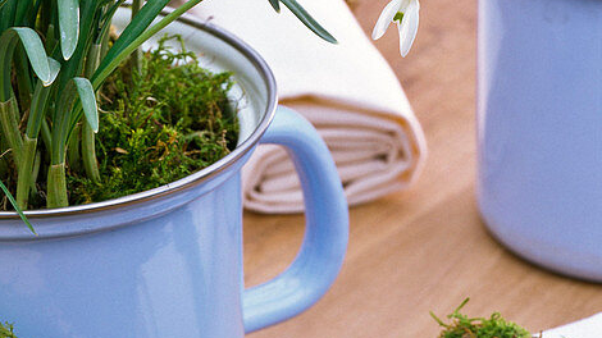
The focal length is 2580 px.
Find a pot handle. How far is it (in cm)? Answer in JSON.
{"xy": [317, 236], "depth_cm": 68.9}
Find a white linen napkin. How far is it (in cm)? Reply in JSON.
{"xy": [305, 60], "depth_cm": 78.8}
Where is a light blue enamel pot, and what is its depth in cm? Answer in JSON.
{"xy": [80, 310], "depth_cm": 61.4}
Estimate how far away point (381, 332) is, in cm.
74.0
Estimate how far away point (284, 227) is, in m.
0.791
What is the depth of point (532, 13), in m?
0.707
